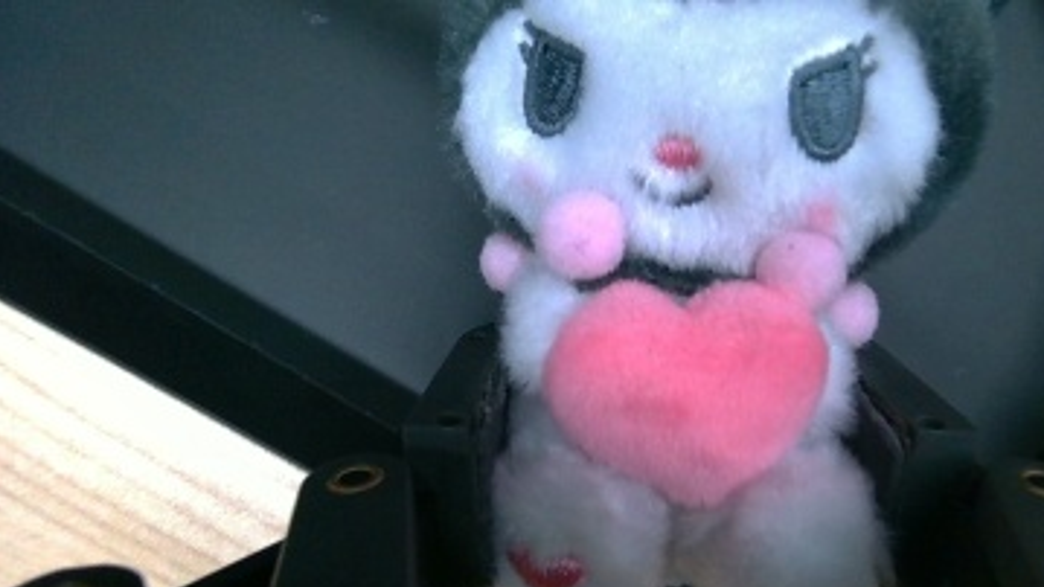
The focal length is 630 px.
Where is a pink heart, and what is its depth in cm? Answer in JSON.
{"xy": [681, 385], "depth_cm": 5.9}
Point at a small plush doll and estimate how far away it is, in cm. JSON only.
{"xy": [711, 140], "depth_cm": 6.0}
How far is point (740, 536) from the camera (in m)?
0.065
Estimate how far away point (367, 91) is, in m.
0.115
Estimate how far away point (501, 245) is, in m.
0.078
